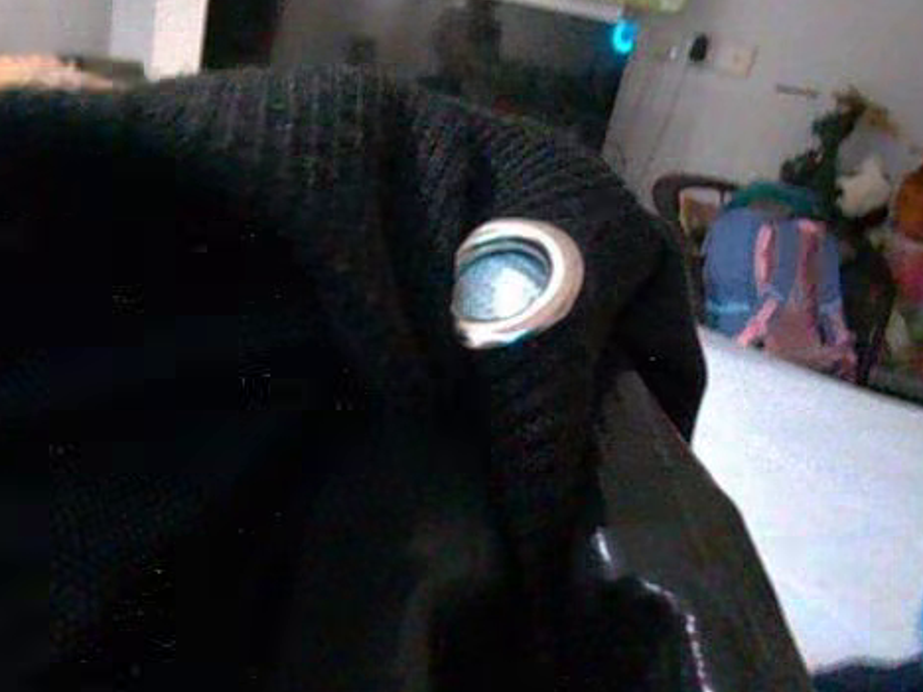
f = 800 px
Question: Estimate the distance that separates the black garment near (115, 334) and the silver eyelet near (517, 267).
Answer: Roughly 1.4 inches in a straight line.

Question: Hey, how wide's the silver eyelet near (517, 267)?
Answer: Somewhere near 0.4 inches.

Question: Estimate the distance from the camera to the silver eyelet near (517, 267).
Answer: 2.8 inches, roughly.

